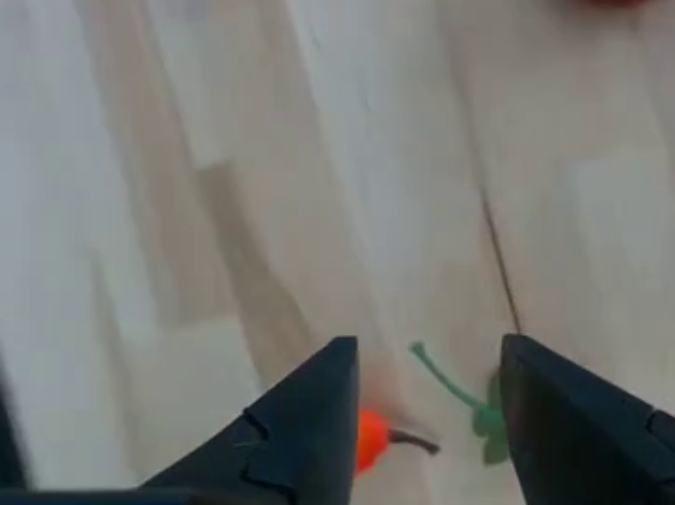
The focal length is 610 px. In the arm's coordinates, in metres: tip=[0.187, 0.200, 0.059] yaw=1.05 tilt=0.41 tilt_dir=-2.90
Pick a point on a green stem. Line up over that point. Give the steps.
Green stem: at (450, 386)
Where the gripper would land: (488, 315)
Offset right in the picture ≈ -0.011 m
Offset up in the picture ≈ -0.021 m
Picture right, in the arm's axes = (cos(yaw), sin(yaw)) = (cos(1.05), sin(1.05)) = (0.498, 0.867)
Picture up, in the arm's axes = (-sin(yaw), cos(yaw)) = (-0.867, 0.498)
Move = offset right × picture right + offset up × picture up = -0.011 × (0.498, 0.867) + (-0.021) × (-0.867, 0.498) = (0.013, -0.020) m
Target = tip + move = (0.187, 0.200) + (0.013, -0.020) = (0.200, 0.180) m
Length of the move = √(0.013² + (-0.020)²) = 0.024 m
Lined up before moving (within 0.02 m)? 0.024 ≥ 0.02, so no
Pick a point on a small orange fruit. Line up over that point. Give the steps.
Small orange fruit: at (379, 436)
Where the gripper would land: (488, 315)
Offset right in the picture ≈ -0.029 m
Offset up in the picture ≈ -0.035 m
Picture right, in the arm's axes = (cos(yaw), sin(yaw)) = (cos(1.05), sin(1.05)) = (0.498, 0.867)
Picture up, in the arm's axes = (-sin(yaw), cos(yaw)) = (-0.867, 0.498)
Move = offset right × picture right + offset up × picture up = -0.029 × (0.498, 0.867) + (-0.035) × (-0.867, 0.498) = (0.016, -0.043) m
Target = tip + move = (0.187, 0.200) + (0.016, -0.043) = (0.203, 0.157) m
Length of the move = √(0.016² + (-0.043)²) = 0.046 m
Lined up before moving (within 0.02 m)? 0.046 ≥ 0.02, so no
